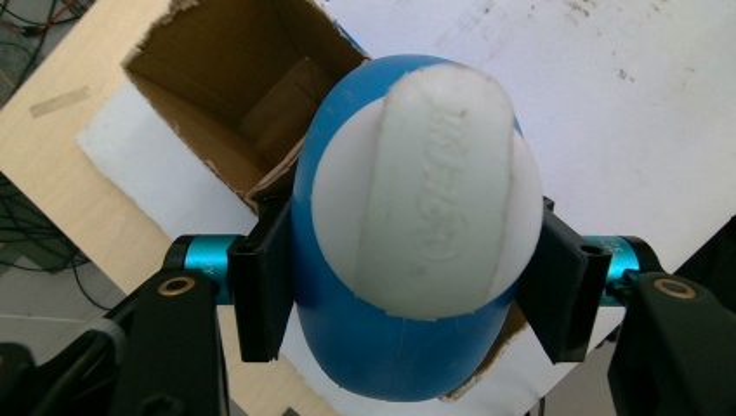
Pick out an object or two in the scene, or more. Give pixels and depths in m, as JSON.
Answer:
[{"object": "blue bottle", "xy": [391, 364], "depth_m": 0.088}, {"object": "white cap", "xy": [429, 193], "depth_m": 0.066}]

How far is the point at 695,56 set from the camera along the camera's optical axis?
0.341 meters

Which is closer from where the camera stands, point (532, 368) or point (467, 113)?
point (467, 113)

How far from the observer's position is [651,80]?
13.48 inches

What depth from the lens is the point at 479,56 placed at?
13.63 inches

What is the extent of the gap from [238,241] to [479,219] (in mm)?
53

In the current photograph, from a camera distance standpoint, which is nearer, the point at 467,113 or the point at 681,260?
the point at 467,113

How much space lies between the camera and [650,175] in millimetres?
344

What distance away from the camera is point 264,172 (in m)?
0.297

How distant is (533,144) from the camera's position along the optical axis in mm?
346

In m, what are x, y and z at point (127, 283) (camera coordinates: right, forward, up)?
(-0.239, 0.372, -0.075)

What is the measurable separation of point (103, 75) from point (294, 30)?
22.6 cm

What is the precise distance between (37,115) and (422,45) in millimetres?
391

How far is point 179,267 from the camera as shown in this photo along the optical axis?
0.082 metres

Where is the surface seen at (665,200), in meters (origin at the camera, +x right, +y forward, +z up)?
(0.274, 0.344, 0.007)

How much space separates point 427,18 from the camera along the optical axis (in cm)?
34.8

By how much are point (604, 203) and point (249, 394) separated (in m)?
0.382

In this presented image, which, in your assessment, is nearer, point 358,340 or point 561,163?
point 358,340
